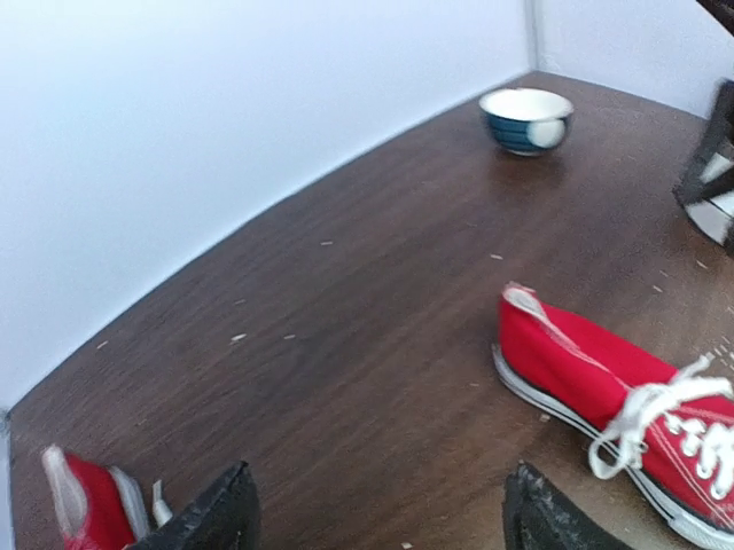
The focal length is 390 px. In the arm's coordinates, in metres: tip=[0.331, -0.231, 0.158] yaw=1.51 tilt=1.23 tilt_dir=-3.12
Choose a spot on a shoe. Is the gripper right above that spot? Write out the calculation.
Shoe: pixel (661, 418)
Where the gripper would land: (435, 547)
Error right in the image ≈ 0.132 m
Error up in the image ≈ 0.035 m
Image right, in the arm's axes = (cos(yaw), sin(yaw)) = (cos(1.51), sin(1.51)) = (0.061, 0.998)
Image up, in the arm's axes = (-sin(yaw), cos(yaw)) = (-0.998, 0.061)
Move = error right · image right + error up · image up = 0.132 · (0.061, 0.998) + 0.035 · (-0.998, 0.061) = (-0.027, 0.134) m
New position = tip + move = (0.331, -0.231) + (-0.027, 0.134) = (0.304, -0.097) m
Distance to move = √((-0.027)² + 0.134²) = 0.137 m
Lined up (within 0.02 m)? 0.137 ≥ 0.02, so no
